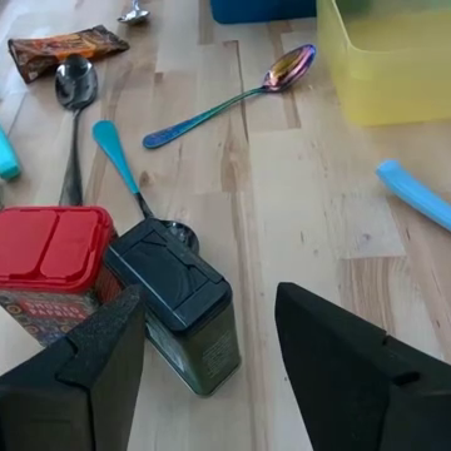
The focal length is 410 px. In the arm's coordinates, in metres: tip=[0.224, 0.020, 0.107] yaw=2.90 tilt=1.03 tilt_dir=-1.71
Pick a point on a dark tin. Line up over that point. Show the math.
Dark tin: at (177, 301)
Where the gripper would land: (238, 417)
Error right in the image ≈ -0.017 m
Error up in the image ≈ 0.024 m
Image right, in the arm's axes = (cos(yaw), sin(yaw)) = (cos(2.90), sin(2.90)) = (-0.971, 0.239)
Image up, in the arm's axes = (-sin(yaw), cos(yaw)) = (-0.239, -0.971)
Move = error right · image right + error up · image up = -0.017 · (-0.971, 0.239) + 0.024 · (-0.239, -0.971) = (0.011, -0.027) m
New position = tip + move = (0.224, 0.020) + (0.011, -0.027) = (0.235, -0.007) m
Distance to move = √(0.011² + (-0.027)²) = 0.029 m
Lined up already (within 0.02 m)? 0.029 ≥ 0.02, so no
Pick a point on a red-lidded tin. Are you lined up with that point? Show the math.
Red-lidded tin: at (48, 271)
Where the gripper would land: (238, 417)
Error right in the image ≈ -0.075 m
Error up in the image ≈ 0.045 m
Image right, in the arm's axes = (cos(yaw), sin(yaw)) = (cos(2.90), sin(2.90)) = (-0.971, 0.239)
Image up, in the arm's axes = (-sin(yaw), cos(yaw)) = (-0.239, -0.971)
Move = error right · image right + error up · image up = -0.075 · (-0.971, 0.239) + 0.045 · (-0.239, -0.971) = (0.062, -0.062) m
New position = tip + move = (0.224, 0.020) + (0.062, -0.062) = (0.286, -0.042) m
Distance to move = √(0.062² + (-0.062)²) = 0.088 m
Lined up (within 0.02 m)? 0.088 ≥ 0.02, so no
